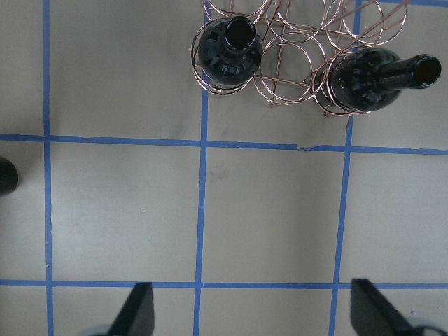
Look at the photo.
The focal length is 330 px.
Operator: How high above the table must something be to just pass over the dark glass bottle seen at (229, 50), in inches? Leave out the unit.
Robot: 10.2
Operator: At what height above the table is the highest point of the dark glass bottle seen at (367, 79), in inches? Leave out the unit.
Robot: 10.1
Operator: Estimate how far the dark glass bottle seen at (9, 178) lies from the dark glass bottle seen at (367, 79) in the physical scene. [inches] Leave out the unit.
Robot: 20.0
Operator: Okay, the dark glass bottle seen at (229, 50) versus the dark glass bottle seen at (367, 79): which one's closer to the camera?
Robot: dark glass bottle seen at (229, 50)
